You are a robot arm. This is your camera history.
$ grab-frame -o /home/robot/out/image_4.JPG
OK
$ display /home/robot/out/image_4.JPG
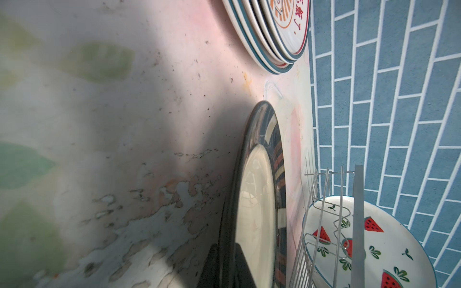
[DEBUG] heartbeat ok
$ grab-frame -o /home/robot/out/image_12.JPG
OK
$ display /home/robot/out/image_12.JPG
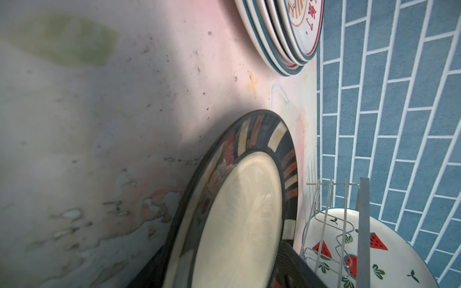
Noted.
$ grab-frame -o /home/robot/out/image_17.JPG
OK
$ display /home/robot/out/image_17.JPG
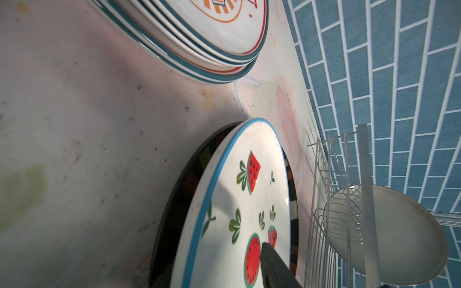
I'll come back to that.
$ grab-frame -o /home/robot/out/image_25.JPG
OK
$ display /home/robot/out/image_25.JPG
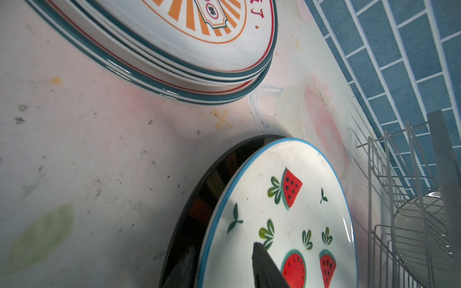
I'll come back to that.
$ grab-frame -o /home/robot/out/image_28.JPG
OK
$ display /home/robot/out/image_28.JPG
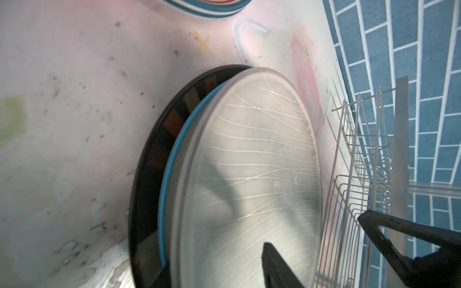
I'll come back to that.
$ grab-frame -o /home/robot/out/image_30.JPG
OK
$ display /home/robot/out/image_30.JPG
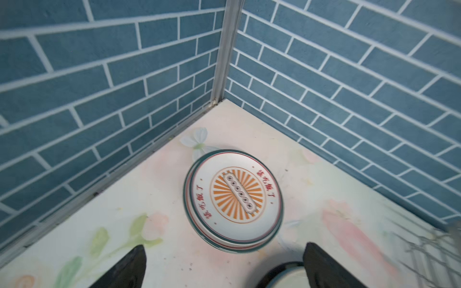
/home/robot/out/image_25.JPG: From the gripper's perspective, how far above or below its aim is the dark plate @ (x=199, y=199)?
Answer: 20 millimetres up.
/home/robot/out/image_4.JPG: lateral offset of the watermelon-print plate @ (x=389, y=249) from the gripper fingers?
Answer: 322 millimetres right.
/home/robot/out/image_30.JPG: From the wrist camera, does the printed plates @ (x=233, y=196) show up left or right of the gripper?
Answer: Right.
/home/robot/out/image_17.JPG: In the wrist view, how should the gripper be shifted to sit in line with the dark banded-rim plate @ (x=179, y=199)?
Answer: 25 millimetres left and 25 millimetres up.
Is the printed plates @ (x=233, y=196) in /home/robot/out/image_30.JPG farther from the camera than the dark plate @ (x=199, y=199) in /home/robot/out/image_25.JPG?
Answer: Yes.
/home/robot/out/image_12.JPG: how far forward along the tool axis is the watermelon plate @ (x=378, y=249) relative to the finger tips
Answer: 142 millimetres.
